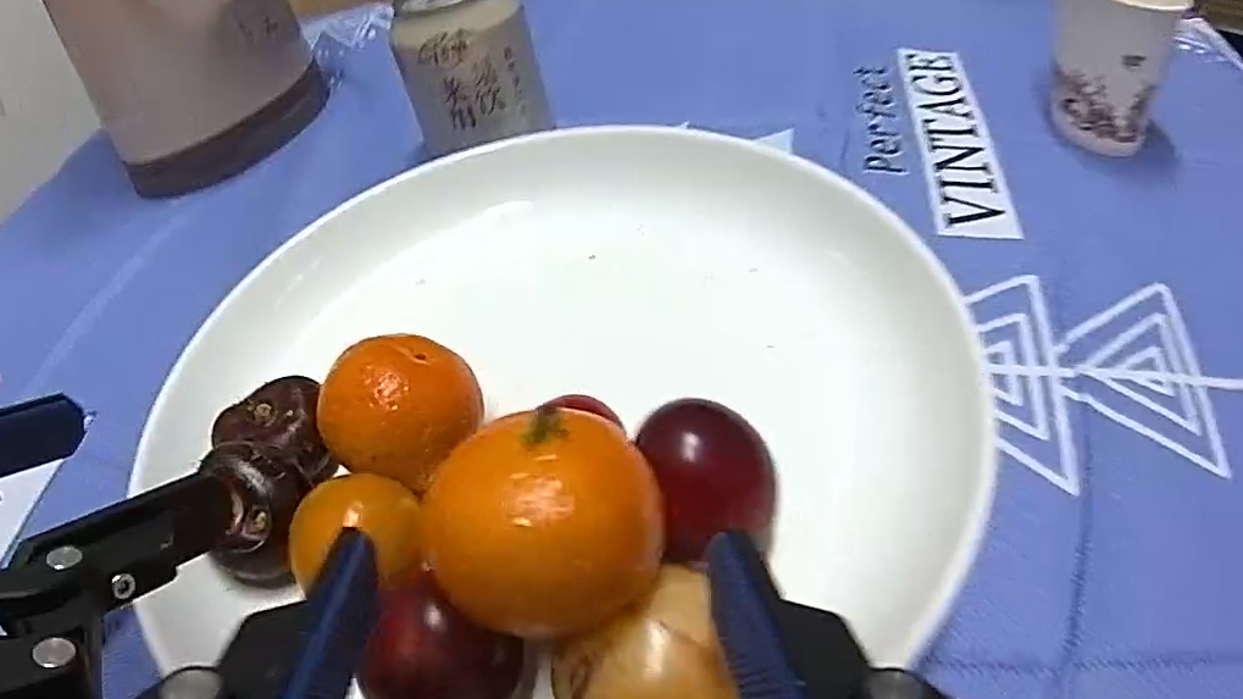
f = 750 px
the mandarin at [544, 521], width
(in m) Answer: My estimate is 0.045 m.
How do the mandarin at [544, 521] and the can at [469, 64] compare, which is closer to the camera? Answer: Closer: the mandarin
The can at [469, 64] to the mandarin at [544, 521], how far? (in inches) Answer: Roughly 9.7 in in a straight line.
